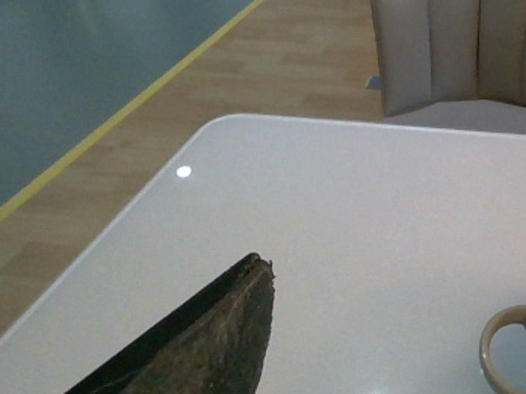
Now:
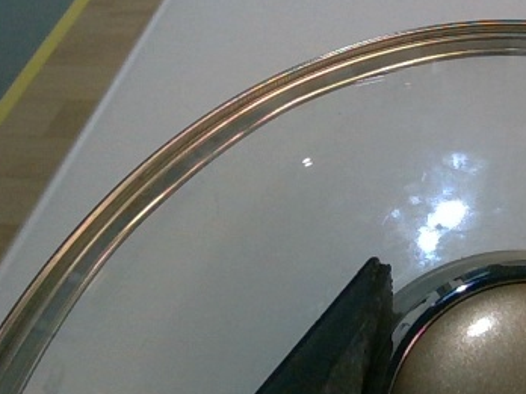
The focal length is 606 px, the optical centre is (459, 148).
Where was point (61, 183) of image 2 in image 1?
[114, 228]
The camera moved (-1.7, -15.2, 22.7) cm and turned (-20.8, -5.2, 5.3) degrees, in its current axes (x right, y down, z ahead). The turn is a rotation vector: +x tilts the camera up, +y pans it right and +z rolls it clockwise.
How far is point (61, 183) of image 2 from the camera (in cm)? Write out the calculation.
In image 1: (114, 228)
Lens distortion: too large to triangulate
Depth ≈ 45.1 cm
